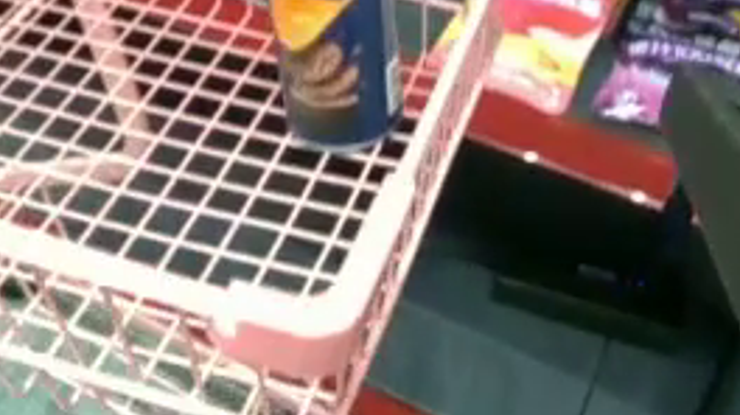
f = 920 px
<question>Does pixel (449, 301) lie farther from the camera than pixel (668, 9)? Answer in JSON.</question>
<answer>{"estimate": true}</answer>
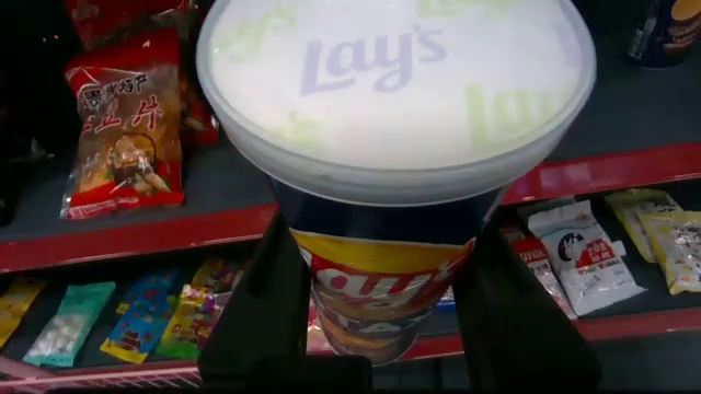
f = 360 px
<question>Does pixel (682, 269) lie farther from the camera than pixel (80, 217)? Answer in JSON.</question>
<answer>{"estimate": true}</answer>
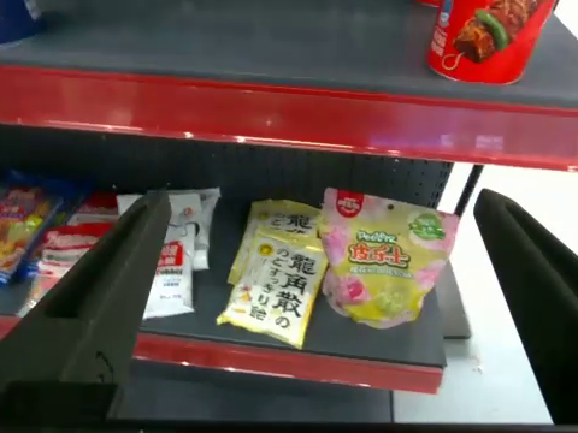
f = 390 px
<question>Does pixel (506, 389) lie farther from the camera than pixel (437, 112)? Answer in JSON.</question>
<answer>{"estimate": true}</answer>
